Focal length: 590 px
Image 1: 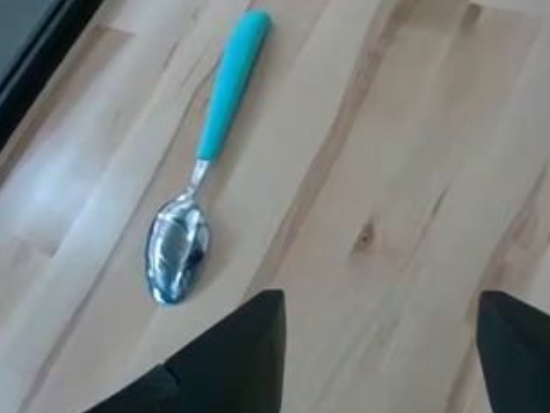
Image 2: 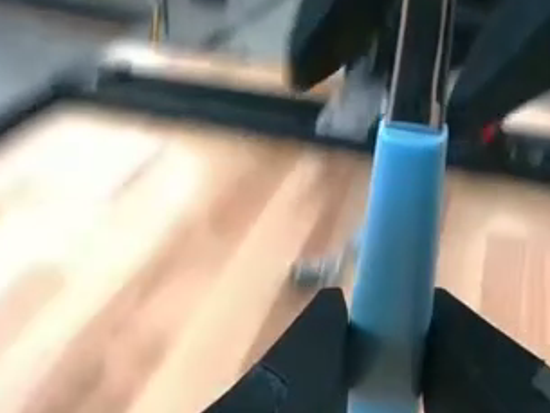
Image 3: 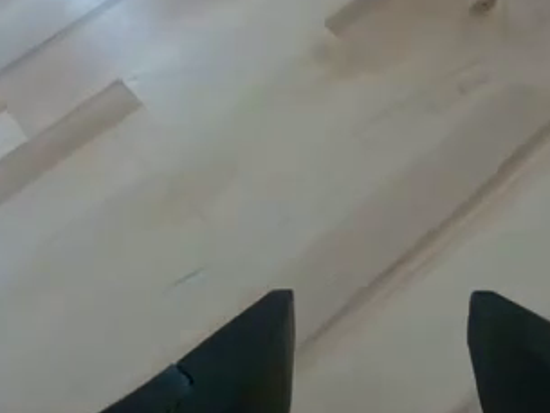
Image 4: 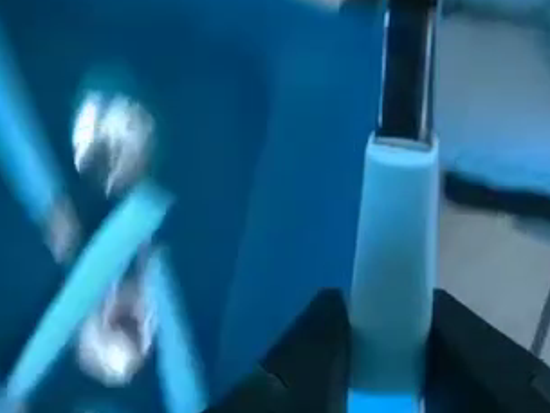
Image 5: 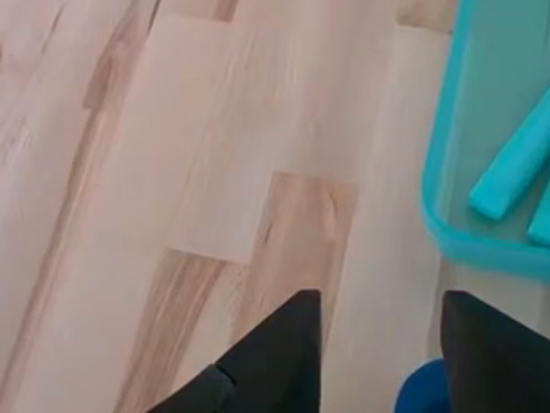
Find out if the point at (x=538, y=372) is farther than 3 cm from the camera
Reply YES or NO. YES
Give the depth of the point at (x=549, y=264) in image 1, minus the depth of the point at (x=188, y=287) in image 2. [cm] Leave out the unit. -14
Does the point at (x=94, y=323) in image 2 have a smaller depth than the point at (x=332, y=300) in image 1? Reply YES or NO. NO
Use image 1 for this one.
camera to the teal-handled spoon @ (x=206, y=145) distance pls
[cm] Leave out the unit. 35
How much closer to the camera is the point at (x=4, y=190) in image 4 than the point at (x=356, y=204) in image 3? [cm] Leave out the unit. 5
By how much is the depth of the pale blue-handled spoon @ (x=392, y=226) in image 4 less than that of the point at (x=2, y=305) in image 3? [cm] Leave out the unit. 18
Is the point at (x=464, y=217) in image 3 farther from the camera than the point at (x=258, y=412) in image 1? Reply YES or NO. YES
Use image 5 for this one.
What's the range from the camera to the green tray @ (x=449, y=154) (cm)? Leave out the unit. 28
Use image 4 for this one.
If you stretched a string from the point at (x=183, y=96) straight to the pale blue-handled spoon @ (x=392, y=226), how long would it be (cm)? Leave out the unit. 16
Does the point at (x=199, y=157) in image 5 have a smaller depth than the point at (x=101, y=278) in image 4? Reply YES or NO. NO
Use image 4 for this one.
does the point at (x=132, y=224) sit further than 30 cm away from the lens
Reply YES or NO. NO
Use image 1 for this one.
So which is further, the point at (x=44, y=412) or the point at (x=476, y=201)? point at (x=44, y=412)
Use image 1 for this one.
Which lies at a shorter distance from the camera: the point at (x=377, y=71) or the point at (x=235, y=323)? point at (x=235, y=323)
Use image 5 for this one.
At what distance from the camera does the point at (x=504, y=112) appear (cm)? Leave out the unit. 28
